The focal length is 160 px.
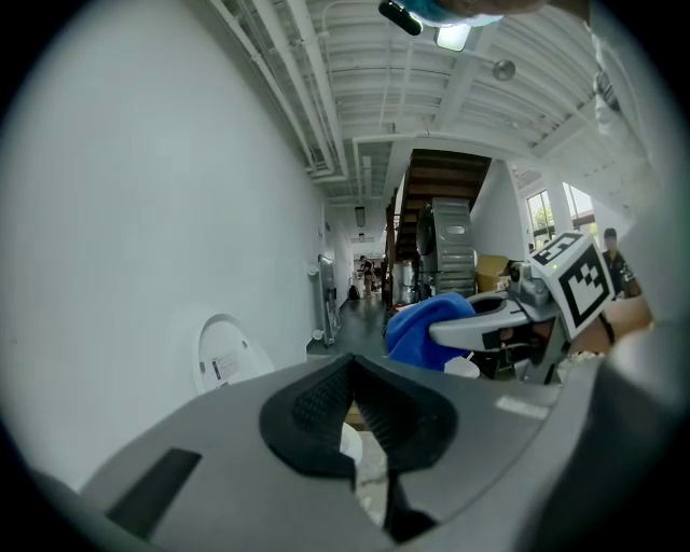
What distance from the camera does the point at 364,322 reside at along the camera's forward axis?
9.297 feet

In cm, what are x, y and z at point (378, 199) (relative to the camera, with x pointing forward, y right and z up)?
(317.3, 66.6, 155.0)

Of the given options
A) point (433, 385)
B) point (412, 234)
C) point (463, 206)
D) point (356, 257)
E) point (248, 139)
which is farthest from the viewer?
point (356, 257)

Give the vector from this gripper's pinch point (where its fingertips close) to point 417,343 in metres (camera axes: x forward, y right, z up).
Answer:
(0.061, 0.074, -0.026)

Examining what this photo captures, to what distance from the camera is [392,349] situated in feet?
0.606

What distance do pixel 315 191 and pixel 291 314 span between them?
1.863 m

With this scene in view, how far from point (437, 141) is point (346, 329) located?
2.856 meters

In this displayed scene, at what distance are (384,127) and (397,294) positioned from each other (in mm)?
2445

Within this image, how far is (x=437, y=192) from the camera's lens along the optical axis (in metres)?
2.178

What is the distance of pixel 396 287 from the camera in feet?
8.920

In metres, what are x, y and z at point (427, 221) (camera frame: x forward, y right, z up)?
(1.783, 0.964, 0.636)

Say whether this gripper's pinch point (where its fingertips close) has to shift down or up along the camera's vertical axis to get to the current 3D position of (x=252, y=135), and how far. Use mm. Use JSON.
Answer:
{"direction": "up", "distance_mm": 1027}

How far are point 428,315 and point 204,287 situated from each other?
844 millimetres

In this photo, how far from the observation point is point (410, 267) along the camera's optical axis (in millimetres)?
2470

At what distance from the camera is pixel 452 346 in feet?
0.473

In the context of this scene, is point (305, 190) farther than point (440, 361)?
Yes

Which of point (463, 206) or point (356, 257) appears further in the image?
point (356, 257)

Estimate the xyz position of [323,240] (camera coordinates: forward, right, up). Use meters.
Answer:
(2.695, -0.384, 0.568)

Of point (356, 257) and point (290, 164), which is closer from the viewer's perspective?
point (290, 164)

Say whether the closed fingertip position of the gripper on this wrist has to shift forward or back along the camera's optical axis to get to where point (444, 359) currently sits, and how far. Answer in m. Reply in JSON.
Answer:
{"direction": "forward", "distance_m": 0.045}

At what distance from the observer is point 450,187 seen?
214.6 cm

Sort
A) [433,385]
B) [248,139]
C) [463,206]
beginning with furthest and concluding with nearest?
[463,206] → [248,139] → [433,385]

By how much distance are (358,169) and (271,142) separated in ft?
4.275

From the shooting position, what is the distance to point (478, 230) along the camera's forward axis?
2.306 metres

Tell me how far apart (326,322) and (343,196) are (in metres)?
2.370

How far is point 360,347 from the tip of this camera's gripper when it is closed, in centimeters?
195.9

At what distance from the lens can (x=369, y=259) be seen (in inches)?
155.51
